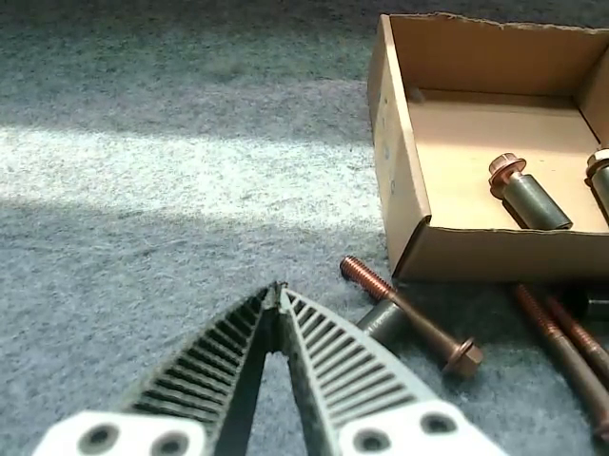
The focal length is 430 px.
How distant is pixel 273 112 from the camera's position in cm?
28.0

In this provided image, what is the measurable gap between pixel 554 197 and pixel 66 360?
0.862 ft

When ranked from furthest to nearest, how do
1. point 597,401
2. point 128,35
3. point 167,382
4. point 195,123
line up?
point 128,35, point 195,123, point 597,401, point 167,382

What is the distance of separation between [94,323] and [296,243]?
100mm

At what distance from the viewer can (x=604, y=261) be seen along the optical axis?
7.56 inches

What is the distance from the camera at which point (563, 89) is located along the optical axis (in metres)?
0.298

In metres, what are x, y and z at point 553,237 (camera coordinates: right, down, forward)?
(0.101, 0.004, 0.175)

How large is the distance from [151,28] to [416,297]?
0.280 metres

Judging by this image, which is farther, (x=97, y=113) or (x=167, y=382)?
(x=97, y=113)

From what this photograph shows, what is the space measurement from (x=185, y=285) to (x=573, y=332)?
180mm

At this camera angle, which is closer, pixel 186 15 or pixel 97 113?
pixel 97 113

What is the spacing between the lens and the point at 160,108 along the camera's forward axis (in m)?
0.277

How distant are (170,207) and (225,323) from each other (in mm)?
139

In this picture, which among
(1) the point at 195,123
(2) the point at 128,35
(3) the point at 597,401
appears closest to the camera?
(3) the point at 597,401

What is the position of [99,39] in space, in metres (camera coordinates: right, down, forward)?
(-0.151, -0.139, 0.318)

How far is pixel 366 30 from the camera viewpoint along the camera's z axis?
13.45 inches

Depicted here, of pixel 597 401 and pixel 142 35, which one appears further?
pixel 142 35

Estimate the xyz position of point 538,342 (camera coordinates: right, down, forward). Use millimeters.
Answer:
(107, 53, 198)

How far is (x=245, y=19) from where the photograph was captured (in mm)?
343

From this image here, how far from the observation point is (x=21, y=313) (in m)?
0.193

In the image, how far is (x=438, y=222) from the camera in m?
0.231

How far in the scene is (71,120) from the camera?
0.875 ft

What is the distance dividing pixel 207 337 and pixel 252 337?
1.1cm
